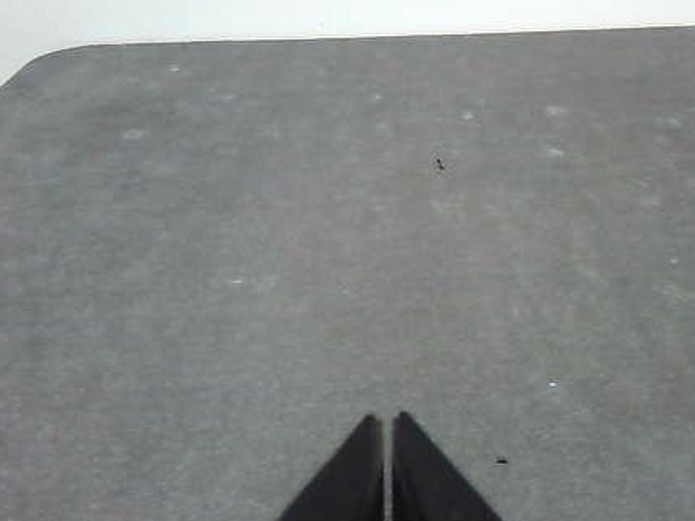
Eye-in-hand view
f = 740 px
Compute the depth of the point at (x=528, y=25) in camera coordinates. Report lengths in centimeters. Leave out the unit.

69.0

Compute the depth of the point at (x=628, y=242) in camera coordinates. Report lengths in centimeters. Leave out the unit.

38.3

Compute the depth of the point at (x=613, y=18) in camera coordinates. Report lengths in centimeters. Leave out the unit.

68.6

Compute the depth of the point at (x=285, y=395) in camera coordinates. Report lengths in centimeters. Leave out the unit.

30.2

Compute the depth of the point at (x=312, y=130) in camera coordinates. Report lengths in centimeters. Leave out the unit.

52.5

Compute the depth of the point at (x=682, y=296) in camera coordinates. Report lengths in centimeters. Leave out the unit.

34.2

